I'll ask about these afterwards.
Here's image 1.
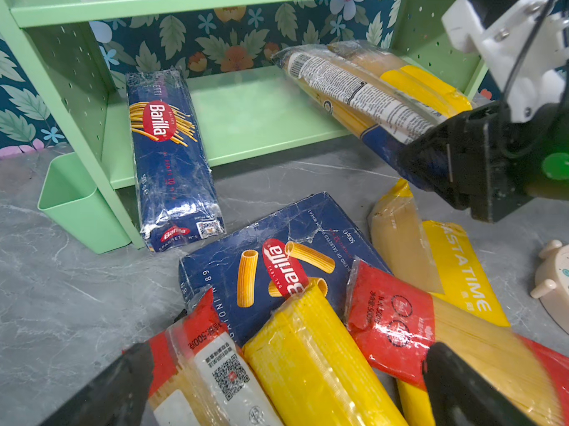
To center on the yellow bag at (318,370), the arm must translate right.
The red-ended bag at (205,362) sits 15.8 cm from the gripper's fingertips.
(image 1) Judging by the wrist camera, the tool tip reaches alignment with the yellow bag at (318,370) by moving down.
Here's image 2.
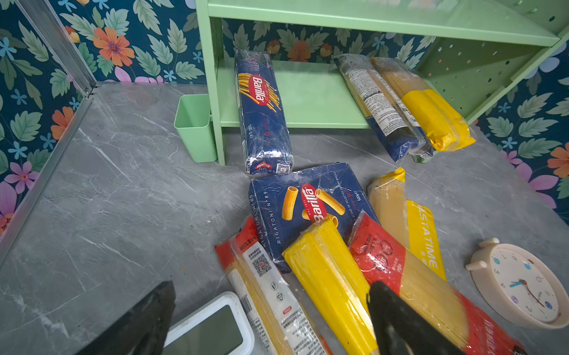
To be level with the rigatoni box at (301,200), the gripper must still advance 23.3 cm.
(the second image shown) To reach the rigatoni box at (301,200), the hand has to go right.
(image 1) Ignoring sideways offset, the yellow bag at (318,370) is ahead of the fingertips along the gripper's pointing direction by 8.5 cm.
